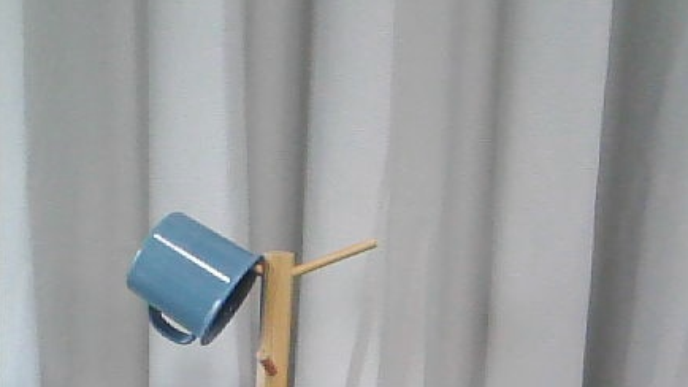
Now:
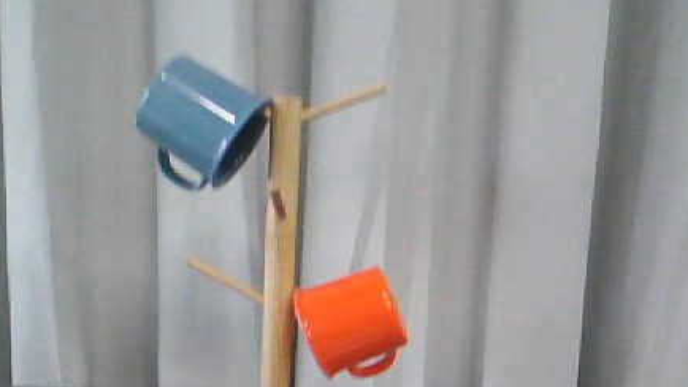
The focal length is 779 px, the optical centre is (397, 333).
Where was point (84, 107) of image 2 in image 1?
[77, 242]
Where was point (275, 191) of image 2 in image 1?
[264, 357]
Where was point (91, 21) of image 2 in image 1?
[85, 160]
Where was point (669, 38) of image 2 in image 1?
[659, 175]
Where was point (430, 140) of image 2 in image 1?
[423, 273]
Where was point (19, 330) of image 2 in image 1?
out of view
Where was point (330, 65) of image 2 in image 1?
[323, 202]
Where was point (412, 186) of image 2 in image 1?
[405, 318]
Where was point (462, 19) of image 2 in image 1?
[453, 158]
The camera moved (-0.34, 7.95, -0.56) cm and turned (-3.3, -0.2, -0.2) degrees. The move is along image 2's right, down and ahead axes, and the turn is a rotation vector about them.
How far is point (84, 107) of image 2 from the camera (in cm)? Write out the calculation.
Match in image 1: (77, 242)
Lens distortion: small
Without the rotation = (77, 242) rotated by (3.3, 0.2, 0.2) degrees = (78, 195)
Disparity in y = 195 - 107 = 88 px
Pixels from centre = 195 - 333 = -138 px
Depth = (focal length * move down - pixels from centre * move ahead) / disparity = (779 * 7.95 - (-138) * (-0.56)) / 88 = (6193.05 - 77.28) / 88 = 6115.77 / 88 = 69.5 cm
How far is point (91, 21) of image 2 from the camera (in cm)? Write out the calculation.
Match in image 1: (85, 160)
Lens distortion: small
Without the rotation = (85, 160) rotated by (3.3, 0.2, 0.2) degrees = (84, 111)
Disparity in y = 111 - 21 = 90 px
Pixels from centre = 111 - 333 = -222 px
Depth = (focal length * move down - pixels from centre * move ahead) / disparity = (779 * 7.95 - (-222) * (-0.56)) / 90 = (6193.05 - 124.32) / 90 = 6068.73 / 90 = 67.4 cm
